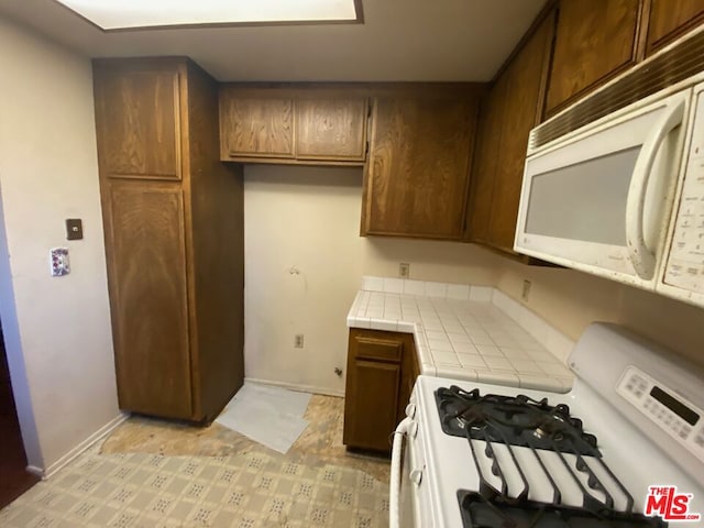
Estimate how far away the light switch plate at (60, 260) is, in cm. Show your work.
Edge pixels: (60, 247), (60, 276)
Actual size ≈ 15.9 cm
Size in the image = 276 − 247 = 29 px
Focal length ≈ 310 px
Distance = focal length × actual size / size in the image = 310 × 15.9 / 29 = 170.0 cm
